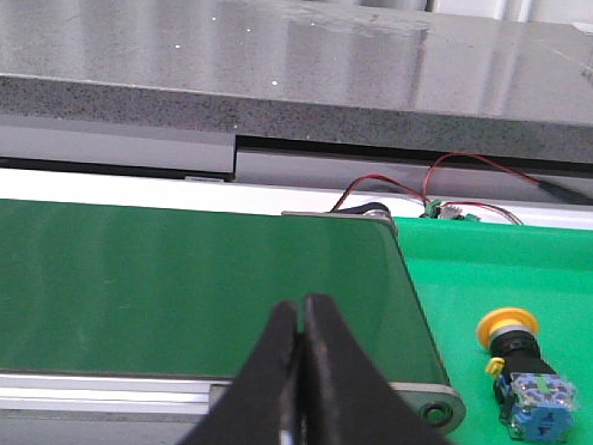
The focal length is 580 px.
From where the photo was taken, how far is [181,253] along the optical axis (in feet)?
1.10

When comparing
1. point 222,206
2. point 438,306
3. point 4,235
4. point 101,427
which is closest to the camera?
point 101,427

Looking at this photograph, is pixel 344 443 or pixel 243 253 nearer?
pixel 344 443

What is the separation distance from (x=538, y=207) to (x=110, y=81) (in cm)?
40.2

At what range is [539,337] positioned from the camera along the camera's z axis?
1.277 feet

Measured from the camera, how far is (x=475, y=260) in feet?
1.49

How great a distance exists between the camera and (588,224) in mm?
526

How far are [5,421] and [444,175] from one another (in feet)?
1.32

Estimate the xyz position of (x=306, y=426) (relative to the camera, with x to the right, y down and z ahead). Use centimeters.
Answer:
(0.2, 3.2, 9.6)

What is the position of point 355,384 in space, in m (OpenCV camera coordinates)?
(0.008, 0.022, 0.082)

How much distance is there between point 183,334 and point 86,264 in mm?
76

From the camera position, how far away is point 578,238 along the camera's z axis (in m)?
0.45

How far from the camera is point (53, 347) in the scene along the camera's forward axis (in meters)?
0.27

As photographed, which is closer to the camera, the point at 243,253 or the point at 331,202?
the point at 243,253

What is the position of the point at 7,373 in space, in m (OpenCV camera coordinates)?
(-0.122, 0.063, 0.256)

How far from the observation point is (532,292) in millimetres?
429

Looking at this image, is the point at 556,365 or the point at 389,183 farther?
the point at 389,183

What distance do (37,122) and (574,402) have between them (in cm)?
45.6

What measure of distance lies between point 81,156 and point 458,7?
675 mm

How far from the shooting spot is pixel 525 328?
13.94 inches

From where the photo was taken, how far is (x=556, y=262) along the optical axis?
45.5 cm

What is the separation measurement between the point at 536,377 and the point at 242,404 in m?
0.28

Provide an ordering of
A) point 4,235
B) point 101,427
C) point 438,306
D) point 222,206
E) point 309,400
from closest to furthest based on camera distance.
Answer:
point 309,400, point 101,427, point 4,235, point 438,306, point 222,206
